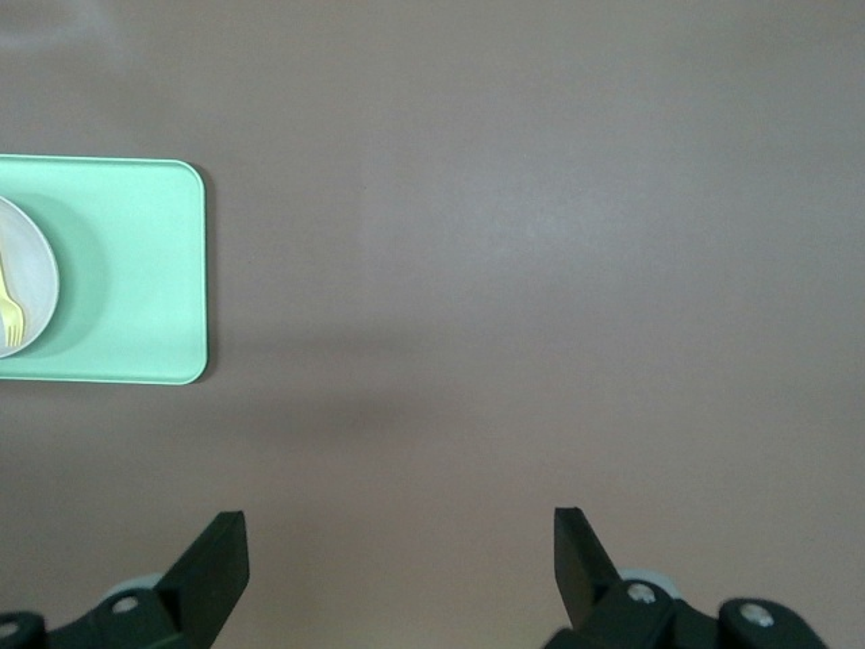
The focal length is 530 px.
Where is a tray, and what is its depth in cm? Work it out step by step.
Position in the image: (122, 222)
Edges: (104, 158), (104, 381)
Apparent span = 381 - 158 = 223 px
Physical span ≈ 26.7 cm
Depth = focal length × physical span / apparent span = 530 × 26.7 / 223 = 63.5 cm
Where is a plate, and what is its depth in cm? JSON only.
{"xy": [31, 276], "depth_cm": 62.2}
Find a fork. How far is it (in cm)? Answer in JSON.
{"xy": [10, 310], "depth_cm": 62.1}
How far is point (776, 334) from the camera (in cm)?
62.1
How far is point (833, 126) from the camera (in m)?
0.59
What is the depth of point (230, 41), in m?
0.59
